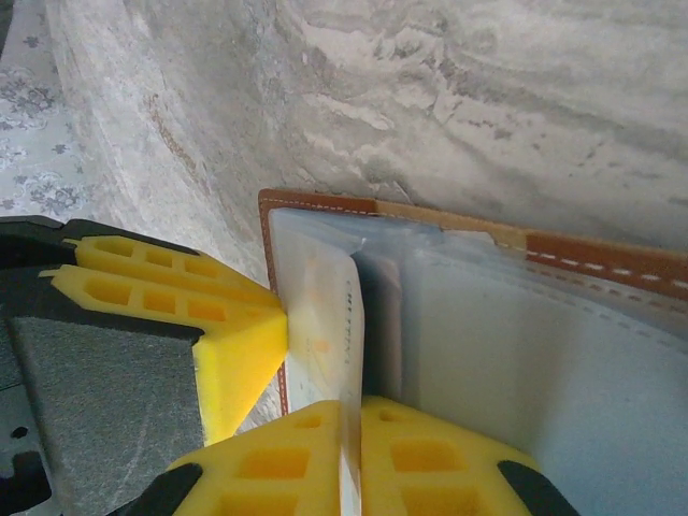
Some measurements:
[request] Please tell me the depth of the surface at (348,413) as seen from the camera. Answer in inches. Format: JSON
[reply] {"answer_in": 3.3}
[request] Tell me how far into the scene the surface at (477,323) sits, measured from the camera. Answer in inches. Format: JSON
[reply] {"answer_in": 2.9}
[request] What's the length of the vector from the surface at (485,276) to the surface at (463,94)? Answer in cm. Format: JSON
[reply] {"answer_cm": 3.3}
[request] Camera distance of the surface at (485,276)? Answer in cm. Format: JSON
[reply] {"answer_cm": 7.2}
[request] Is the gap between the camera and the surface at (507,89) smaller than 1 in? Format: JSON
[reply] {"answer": false}
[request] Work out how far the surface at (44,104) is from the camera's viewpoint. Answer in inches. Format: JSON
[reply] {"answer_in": 18.9}
